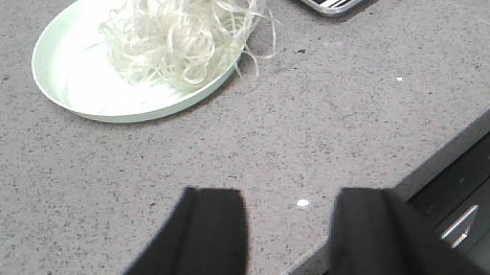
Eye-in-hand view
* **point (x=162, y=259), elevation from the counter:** 21.7 cm
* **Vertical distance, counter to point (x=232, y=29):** 4.3 cm
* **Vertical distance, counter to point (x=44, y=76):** 1.7 cm
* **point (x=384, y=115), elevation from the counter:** 0.0 cm
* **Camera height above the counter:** 29.6 cm
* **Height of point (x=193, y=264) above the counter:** 21.6 cm
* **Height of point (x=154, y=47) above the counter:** 4.2 cm
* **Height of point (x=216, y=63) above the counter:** 3.0 cm
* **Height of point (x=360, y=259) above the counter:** 20.9 cm
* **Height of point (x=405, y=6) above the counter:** 0.0 cm
